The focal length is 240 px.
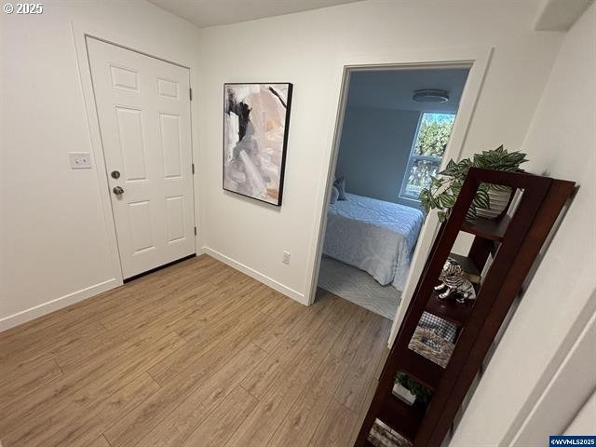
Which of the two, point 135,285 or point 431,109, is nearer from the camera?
point 135,285

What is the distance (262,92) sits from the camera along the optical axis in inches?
78.7

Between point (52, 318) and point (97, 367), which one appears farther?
point (52, 318)

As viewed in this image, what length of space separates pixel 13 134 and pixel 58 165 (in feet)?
0.85

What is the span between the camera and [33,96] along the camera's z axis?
151 cm

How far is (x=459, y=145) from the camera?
4.50 ft

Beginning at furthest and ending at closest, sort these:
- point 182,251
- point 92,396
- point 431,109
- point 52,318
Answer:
point 431,109 → point 182,251 → point 52,318 → point 92,396

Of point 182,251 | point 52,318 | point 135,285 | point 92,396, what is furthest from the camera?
point 182,251

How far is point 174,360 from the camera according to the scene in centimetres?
160

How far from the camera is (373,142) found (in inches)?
192

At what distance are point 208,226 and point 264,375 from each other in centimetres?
184

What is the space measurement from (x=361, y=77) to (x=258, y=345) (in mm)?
2905

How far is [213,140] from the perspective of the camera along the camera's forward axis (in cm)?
247

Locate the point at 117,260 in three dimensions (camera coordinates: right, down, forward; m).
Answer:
(-1.65, 0.34, 2.19)

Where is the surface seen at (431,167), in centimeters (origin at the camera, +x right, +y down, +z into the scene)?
(250, -105, 449)

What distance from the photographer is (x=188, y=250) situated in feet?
9.24

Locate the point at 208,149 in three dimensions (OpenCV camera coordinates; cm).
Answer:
(-96, -79, 256)

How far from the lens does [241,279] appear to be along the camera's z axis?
2.56 metres

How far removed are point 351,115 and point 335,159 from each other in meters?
3.65

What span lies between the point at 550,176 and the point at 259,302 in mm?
2085

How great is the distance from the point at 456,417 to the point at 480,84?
1.58 metres

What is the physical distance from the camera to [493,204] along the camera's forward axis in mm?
818

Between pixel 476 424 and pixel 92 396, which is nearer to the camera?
pixel 476 424
